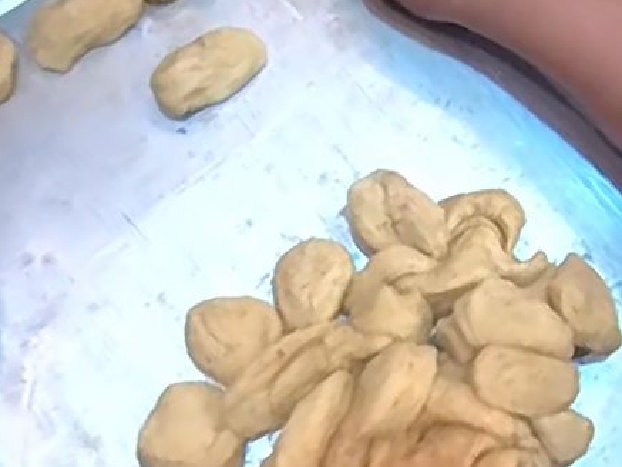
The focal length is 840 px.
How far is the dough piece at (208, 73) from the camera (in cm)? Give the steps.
Edges: (155, 101), (262, 40)
Actual size ≈ 5.7 cm
Size in pixels = √((262 − 155)² + (101 − 40)²) = 123 px
Depth = focal length × actual size ÷ size in pixels = 840 × 5.7 ÷ 123 = 38.9 cm
